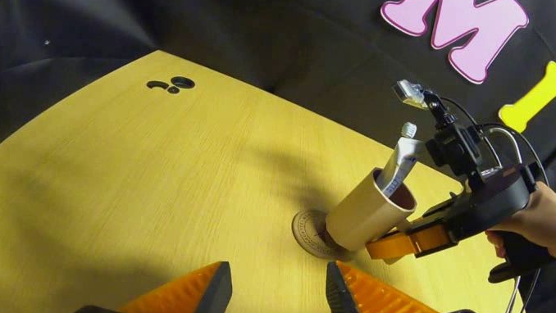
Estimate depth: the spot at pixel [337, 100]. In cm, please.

65.3 cm

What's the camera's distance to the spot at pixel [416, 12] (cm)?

42.7 cm

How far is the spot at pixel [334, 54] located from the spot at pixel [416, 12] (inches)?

8.7 in

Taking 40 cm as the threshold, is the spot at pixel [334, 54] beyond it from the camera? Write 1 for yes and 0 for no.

1

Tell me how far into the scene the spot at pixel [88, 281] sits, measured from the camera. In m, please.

0.164 m

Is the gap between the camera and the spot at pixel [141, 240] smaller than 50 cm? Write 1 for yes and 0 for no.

1

